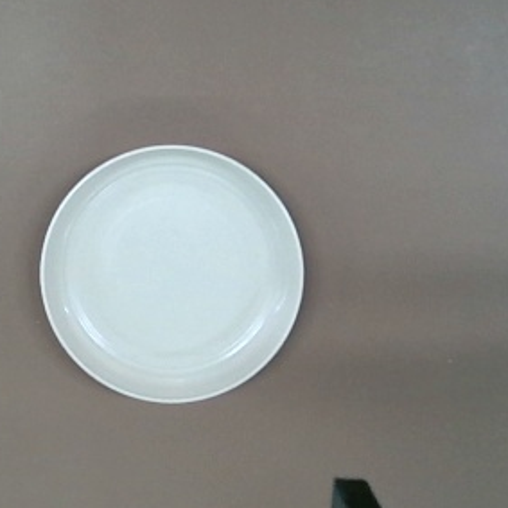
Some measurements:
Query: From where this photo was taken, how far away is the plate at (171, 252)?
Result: Around 539 millimetres.
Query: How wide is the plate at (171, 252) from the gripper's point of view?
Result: Around 199 millimetres.
